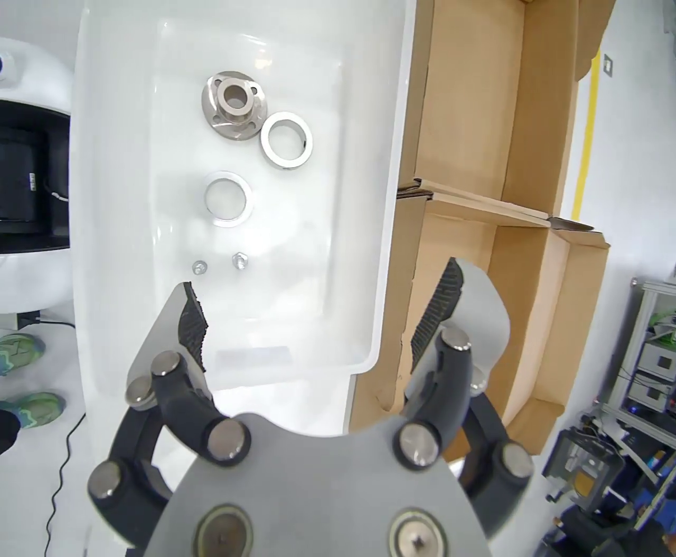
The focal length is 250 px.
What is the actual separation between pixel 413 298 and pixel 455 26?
1.103ft

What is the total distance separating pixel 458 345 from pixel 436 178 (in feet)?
0.927

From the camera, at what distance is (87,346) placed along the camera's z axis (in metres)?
0.162

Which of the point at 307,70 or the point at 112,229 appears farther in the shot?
the point at 307,70

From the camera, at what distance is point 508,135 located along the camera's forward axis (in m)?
0.335

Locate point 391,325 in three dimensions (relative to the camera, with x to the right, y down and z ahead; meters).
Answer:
(0.066, 0.054, 0.250)

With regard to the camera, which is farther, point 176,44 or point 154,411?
point 176,44

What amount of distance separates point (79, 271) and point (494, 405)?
48.4 centimetres

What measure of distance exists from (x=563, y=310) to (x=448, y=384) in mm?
547

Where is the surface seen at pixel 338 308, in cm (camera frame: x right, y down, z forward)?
(1.6, 4.6, 30.3)

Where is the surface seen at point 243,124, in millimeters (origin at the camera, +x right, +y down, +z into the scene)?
(-71, -131, 224)

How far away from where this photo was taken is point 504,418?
34.7cm

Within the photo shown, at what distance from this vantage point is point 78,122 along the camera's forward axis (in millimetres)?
127

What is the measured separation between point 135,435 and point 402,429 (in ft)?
0.247

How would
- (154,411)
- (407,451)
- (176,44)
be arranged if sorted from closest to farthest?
(407,451) → (154,411) → (176,44)

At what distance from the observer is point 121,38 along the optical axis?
190mm

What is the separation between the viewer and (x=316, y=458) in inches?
2.15

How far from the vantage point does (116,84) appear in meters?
0.196

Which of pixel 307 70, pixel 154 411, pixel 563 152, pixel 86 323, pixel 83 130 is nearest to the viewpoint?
pixel 154 411

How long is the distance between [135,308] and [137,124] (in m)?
0.160

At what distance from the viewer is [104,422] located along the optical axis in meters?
0.244

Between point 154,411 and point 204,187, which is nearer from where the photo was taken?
point 154,411

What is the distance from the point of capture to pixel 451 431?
6.2 centimetres
